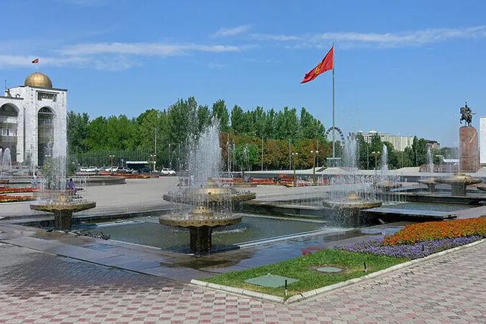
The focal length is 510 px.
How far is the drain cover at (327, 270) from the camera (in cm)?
641.4
